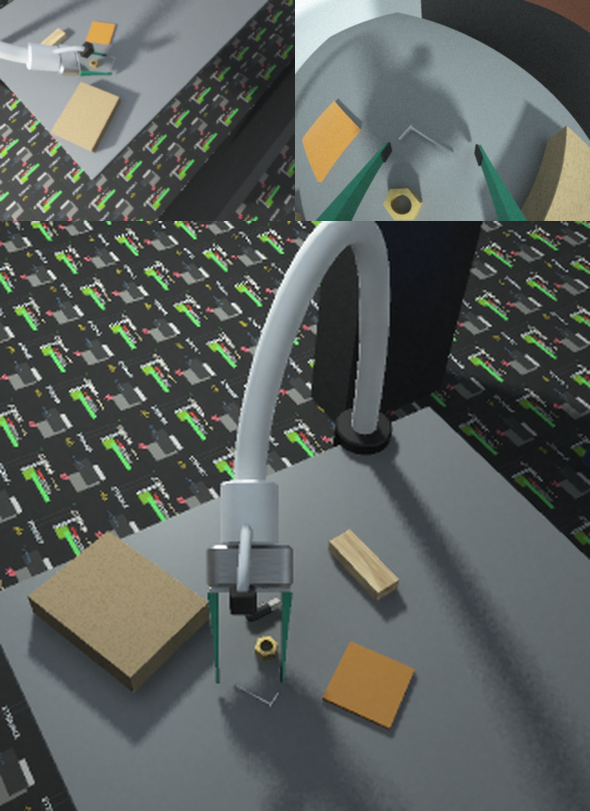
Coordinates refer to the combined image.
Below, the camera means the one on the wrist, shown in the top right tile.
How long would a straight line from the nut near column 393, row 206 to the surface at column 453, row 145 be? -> Going straight from the nut near column 393, row 206 to the surface at column 453, row 145 covers 7.8 cm.
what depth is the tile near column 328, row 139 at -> The z-distance from the camera to the tile near column 328, row 139 is 10.4 cm.
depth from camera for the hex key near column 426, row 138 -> From the lens, the hex key near column 426, row 138 is about 11.6 cm away.
